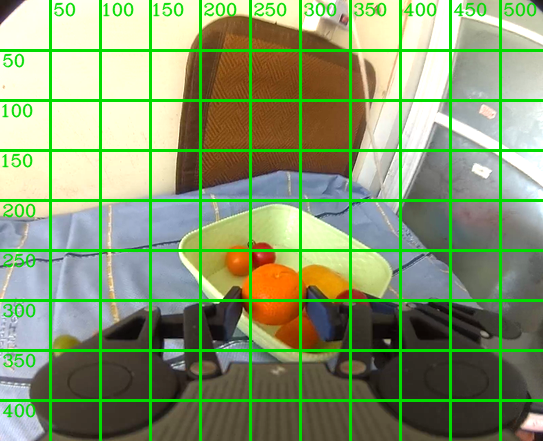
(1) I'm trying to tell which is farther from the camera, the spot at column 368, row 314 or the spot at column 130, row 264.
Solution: The spot at column 130, row 264 is deeper.
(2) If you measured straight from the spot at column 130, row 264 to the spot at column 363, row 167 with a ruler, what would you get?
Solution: About 53.0 centimetres apart.
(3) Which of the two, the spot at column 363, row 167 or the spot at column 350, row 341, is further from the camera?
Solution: Probably the spot at column 363, row 167.
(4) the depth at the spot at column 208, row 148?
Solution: It's 34.7 centimetres away.
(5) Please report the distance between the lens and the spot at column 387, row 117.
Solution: It's about 49.4 centimetres away.
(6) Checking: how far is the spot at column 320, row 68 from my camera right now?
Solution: That's 34.5 centimetres.
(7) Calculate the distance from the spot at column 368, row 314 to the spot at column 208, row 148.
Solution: 32.9 centimetres
